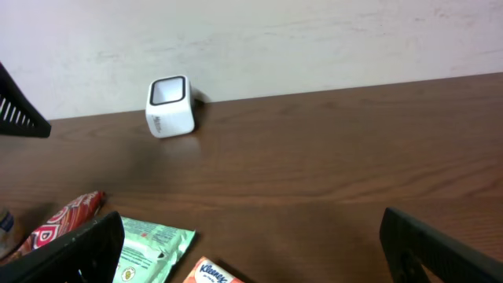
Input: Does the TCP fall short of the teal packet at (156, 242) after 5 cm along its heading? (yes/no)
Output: yes
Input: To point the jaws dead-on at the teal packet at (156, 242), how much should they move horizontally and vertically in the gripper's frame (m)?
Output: left: 0.098 m, down: 0.136 m
